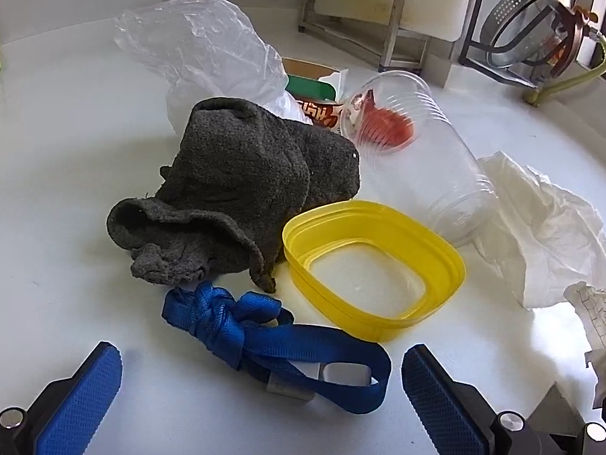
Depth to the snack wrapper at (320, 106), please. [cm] Around 22.6 cm.
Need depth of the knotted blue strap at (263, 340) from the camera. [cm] Around 11.5 cm.
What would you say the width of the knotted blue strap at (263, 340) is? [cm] Around 2.7 cm.
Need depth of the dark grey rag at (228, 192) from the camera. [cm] Around 15.7 cm.
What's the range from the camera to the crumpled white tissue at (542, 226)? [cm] Around 13.0 cm.
